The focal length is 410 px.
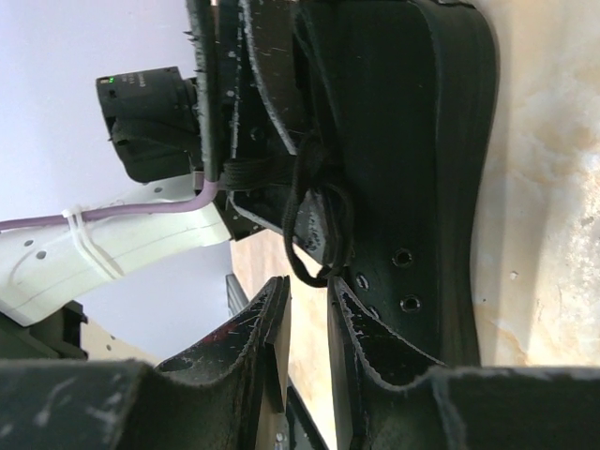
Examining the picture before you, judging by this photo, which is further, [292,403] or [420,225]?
[292,403]

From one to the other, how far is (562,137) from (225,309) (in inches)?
33.11

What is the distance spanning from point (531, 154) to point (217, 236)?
9.62 inches

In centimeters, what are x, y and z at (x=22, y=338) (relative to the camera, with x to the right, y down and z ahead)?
(-21.2, 8.7, 31.5)

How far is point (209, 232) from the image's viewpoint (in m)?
0.33

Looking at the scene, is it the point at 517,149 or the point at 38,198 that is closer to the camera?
the point at 517,149

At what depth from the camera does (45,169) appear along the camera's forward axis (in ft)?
2.25

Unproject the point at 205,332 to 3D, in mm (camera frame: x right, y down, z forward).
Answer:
(-206, 236, 900)

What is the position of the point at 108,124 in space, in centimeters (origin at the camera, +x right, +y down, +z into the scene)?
(-12.1, -6.4, 26.0)

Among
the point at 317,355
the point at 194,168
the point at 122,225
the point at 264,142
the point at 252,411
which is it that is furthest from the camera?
the point at 317,355

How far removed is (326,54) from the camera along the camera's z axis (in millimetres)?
143

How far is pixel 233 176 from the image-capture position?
0.663 feet

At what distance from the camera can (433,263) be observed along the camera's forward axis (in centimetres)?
16.2

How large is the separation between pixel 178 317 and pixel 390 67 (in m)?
0.81

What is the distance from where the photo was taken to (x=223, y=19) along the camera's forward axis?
18.8 centimetres

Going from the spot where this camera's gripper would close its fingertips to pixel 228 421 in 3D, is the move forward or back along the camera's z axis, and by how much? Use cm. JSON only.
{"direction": "back", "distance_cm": 9.1}

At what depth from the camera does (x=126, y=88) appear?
26.0cm

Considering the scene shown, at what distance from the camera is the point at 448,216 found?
0.538ft

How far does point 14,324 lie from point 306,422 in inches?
12.62

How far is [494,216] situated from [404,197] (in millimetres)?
44

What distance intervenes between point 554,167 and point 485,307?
2.79 inches

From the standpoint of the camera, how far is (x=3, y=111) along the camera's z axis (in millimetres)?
642

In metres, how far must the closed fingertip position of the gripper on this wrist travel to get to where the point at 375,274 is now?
0.03

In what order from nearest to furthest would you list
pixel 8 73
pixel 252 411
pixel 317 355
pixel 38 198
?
1. pixel 252 411
2. pixel 317 355
3. pixel 8 73
4. pixel 38 198

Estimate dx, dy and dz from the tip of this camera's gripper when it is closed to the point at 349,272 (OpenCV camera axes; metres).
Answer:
(0.019, -0.001, 0.028)

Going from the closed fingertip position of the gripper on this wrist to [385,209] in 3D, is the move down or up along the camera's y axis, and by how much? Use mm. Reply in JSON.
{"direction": "up", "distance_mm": 28}
